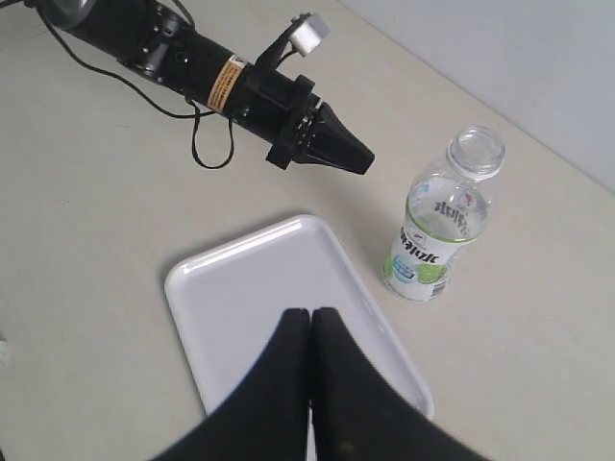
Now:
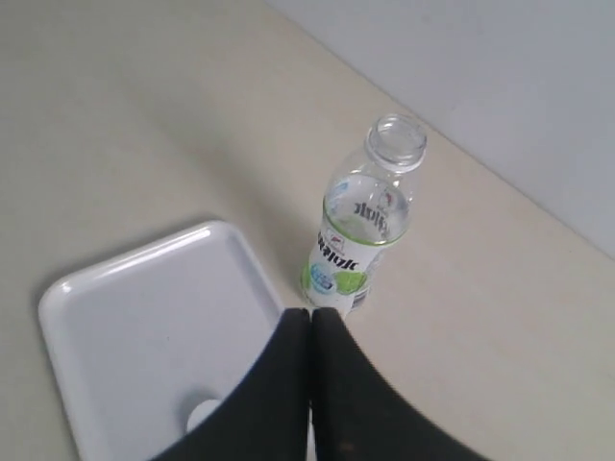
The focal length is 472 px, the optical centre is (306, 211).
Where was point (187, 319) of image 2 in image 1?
[284, 300]
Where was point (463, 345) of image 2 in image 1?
[540, 336]
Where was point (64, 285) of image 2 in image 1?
[184, 267]
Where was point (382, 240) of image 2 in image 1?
[462, 238]
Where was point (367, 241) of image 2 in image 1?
[447, 238]
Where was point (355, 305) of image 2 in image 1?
[434, 294]
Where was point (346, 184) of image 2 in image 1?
[427, 186]
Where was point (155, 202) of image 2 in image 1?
[254, 197]
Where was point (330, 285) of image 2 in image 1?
[411, 275]
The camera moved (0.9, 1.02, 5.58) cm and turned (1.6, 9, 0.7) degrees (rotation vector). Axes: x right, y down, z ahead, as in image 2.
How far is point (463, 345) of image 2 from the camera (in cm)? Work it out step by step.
In image 1: (540, 336)
Lens distortion: small
Corrected for the turn = (540, 336) rotated by (-1.6, -9, -0.7) degrees = (456, 340)
Disparity in x = 456 - 463 = -7 px, too small to triangulate
Estimated depth ≈ 47.9 cm
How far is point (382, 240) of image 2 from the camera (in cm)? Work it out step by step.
In image 1: (462, 238)
Lens distortion: small
Corrected for the turn = (462, 238) rotated by (-1.6, -9, -0.7) degrees = (384, 249)
Disparity in y = 249 - 240 = 9 px, too small to triangulate
Estimated depth ≈ 35.8 cm
